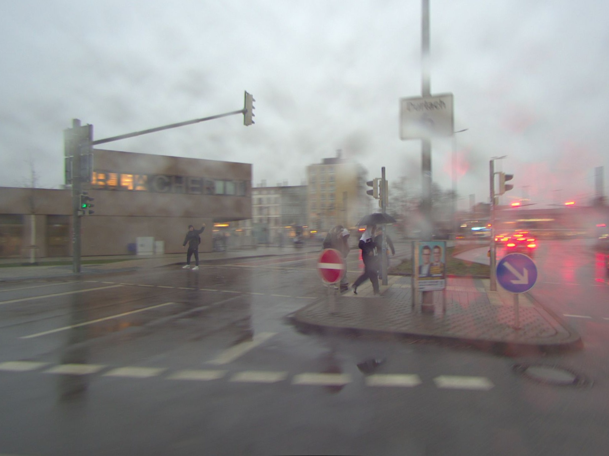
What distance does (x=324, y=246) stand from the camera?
665 cm

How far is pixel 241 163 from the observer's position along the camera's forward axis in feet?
109

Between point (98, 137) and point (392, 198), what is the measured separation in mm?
13541

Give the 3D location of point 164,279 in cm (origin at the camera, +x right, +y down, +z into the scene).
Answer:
(-1098, 390, 2997)

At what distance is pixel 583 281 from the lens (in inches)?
200

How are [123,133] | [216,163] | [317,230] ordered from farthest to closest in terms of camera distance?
[216,163], [123,133], [317,230]

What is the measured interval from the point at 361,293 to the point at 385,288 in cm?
42

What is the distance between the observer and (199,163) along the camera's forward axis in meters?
31.5

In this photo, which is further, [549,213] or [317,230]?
[317,230]

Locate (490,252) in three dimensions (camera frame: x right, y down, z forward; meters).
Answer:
(2.86, 0.36, 5.64)

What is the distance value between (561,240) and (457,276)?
4.96 ft

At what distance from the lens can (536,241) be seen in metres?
5.37

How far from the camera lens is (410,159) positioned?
6.95 metres

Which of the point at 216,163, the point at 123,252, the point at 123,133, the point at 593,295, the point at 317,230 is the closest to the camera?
the point at 593,295

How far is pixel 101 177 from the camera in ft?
92.0

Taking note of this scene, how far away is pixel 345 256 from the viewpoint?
652 cm

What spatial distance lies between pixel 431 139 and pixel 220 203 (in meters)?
27.2

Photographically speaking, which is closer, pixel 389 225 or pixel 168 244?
pixel 389 225

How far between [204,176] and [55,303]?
13.7 meters

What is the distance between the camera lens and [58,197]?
26.8 m

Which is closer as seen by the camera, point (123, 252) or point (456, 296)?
point (456, 296)

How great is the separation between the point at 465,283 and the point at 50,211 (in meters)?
29.2

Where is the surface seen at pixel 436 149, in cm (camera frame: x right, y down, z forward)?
(243, -139, 680)
